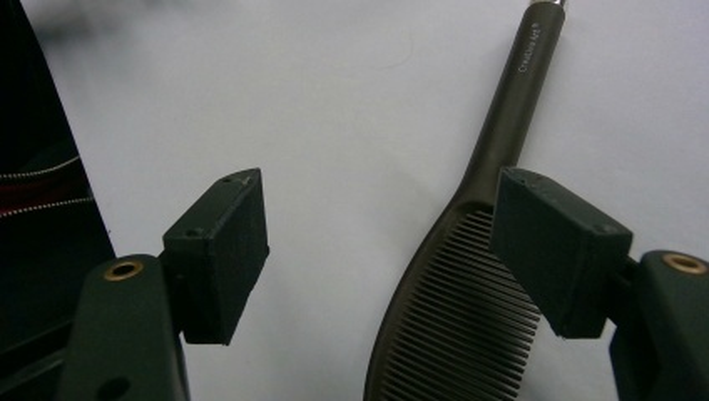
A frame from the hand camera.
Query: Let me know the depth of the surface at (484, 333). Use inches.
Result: 5.0
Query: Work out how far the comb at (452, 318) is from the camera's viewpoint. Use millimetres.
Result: 131
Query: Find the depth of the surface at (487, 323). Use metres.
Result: 0.127
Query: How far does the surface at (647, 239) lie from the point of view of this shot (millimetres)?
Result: 132
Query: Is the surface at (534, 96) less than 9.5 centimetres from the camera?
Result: No.
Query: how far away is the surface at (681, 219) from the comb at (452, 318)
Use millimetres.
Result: 92
